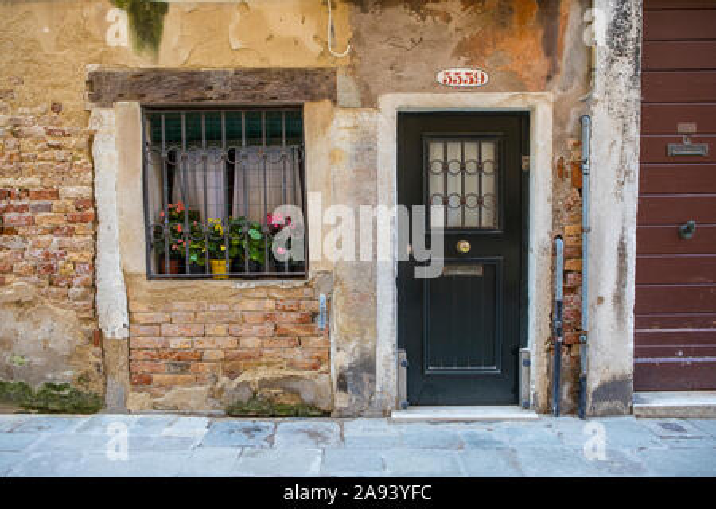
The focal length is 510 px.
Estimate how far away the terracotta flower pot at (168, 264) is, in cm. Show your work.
Edge pixels: (158, 265), (180, 265)
Physical span: about 17.3 cm
Apparent span = 180 - 158 = 22 px
Distance from the camera = focal length * physical span / apparent span = 510 * 17.3 / 22 = 401.0 cm
